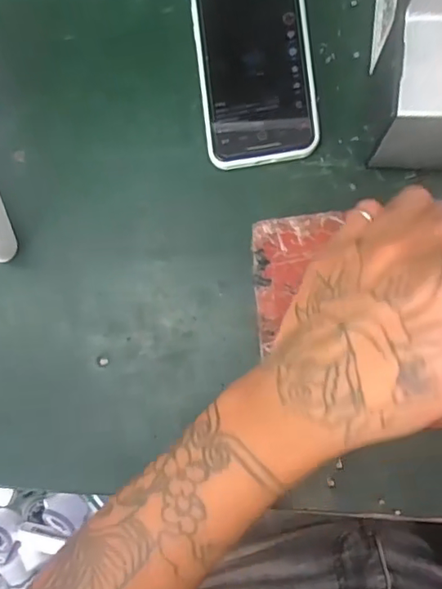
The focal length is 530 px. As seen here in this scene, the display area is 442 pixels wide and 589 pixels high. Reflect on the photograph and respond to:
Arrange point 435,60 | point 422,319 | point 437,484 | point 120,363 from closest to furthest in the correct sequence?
point 422,319, point 435,60, point 120,363, point 437,484

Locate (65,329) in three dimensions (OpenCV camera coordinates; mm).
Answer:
(-112, 25, 374)

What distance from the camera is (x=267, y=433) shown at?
242 millimetres

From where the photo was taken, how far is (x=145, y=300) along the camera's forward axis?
0.37 meters

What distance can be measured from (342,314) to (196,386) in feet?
0.48

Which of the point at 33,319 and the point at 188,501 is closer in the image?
the point at 188,501

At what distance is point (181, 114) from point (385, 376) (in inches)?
9.39

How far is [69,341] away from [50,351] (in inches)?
0.66

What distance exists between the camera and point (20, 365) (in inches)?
14.73

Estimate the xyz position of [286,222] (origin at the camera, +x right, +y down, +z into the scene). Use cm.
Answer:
(3.9, -4.2, 33.2)

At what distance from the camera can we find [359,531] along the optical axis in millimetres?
466

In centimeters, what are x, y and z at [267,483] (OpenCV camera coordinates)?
(2.1, 8.6, 23.9)

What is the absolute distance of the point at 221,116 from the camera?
375 millimetres

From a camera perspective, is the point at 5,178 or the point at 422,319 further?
the point at 5,178

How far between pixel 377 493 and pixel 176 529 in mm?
154

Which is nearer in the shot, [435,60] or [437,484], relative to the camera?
[435,60]

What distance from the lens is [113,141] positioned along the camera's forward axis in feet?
1.26

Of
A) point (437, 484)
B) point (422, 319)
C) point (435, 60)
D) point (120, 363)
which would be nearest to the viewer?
point (422, 319)

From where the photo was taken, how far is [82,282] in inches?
14.89

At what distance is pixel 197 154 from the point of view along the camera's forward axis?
14.83 inches

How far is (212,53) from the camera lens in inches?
15.02

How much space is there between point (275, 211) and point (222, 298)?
70 millimetres

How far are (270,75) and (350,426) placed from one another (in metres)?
0.25
